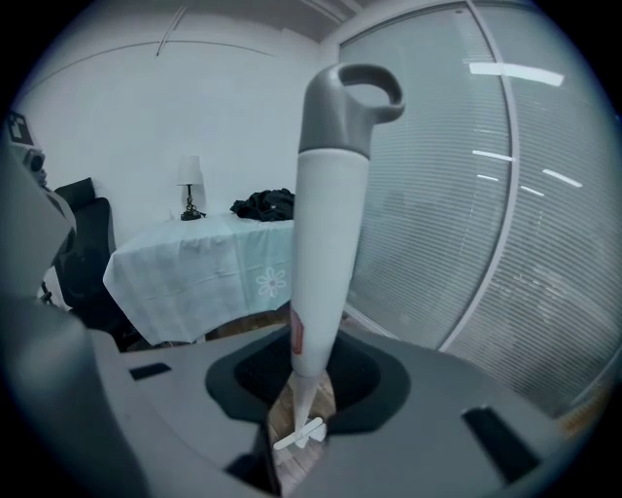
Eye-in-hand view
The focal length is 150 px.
Calculate the distance from pixel (276, 226) to the point near (327, 224). [metres] A rough figure will do.
Answer:
0.62 metres
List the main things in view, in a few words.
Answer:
Handle with hanging loop, lamp, table, dark bundle, chair, glass partition
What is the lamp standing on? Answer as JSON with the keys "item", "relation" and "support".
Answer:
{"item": "lamp", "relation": "on", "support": "table covered with a cloth"}
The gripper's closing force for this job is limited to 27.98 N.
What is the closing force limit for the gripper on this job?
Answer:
The closing force limit is 27.98 N.
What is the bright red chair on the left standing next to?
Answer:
The chair is black, not red.
The point near (327, 224) closer than 0.1 metres to the lens? Yes or no?
Answer:
Yes
How much farther from the camera is pixel (261, 187) than pixel (276, 226) (metres)? A rough figure will do.
Answer:
0.37 metres
Tell me how far into the scene pixel (387, 157) sits, measured from the camera. [metres] A rough figure will do.
Answer:
0.71 metres
